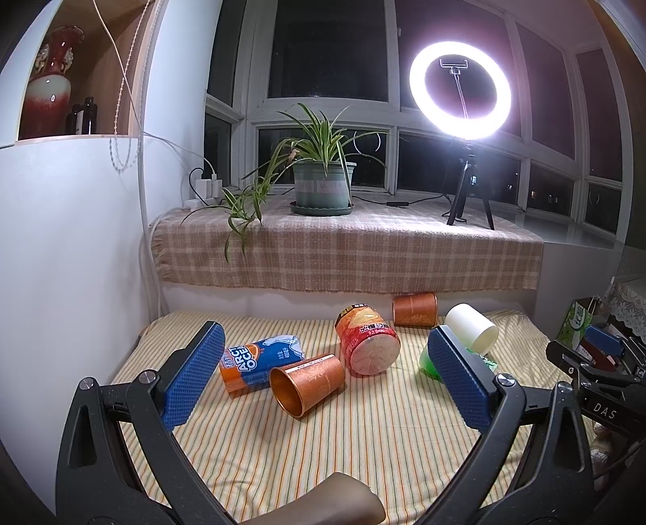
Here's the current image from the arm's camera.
**Question:** Can the camera see the red cup right now? Answer yes or no.
**Answer:** Yes.

**Question:** Locate a blue-orange cup and estimate the distance from the camera (centimeters).
**Answer:** <259, 360>, 30.3 centimetres

